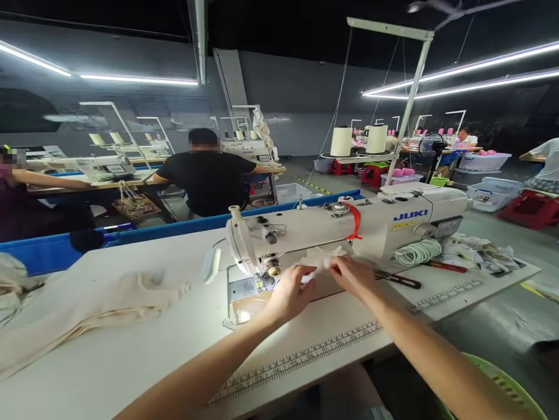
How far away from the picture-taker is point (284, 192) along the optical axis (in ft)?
8.059

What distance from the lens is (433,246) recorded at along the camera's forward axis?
379 millimetres

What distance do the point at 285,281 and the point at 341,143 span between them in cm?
50.9

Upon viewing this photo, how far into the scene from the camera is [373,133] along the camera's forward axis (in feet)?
1.748

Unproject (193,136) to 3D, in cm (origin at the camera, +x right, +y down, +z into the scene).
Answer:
(-57.1, -66.9, 136.5)

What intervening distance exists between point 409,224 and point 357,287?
0.206 m

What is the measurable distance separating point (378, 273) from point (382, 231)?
0.463 ft

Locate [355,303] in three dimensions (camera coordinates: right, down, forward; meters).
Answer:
(0.186, 0.301, 0.421)

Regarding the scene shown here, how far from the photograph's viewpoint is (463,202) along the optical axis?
372 millimetres

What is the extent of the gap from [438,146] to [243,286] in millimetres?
2986

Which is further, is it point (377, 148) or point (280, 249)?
point (377, 148)

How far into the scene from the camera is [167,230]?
75.2 cm

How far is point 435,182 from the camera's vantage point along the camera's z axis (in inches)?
99.37

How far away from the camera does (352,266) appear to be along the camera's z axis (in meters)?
0.362

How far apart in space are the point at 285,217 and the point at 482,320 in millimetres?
1381

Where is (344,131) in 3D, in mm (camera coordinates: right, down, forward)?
(194, -303, 513)

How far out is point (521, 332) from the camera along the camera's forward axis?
2.543 feet

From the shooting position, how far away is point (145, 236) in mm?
745

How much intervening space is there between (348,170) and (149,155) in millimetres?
3481
